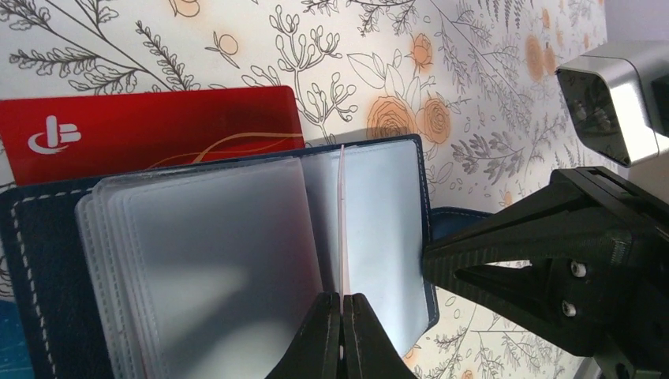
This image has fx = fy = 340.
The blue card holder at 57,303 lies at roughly 3.1 inches from the camera.
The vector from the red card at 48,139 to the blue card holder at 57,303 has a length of 1.6 inches.
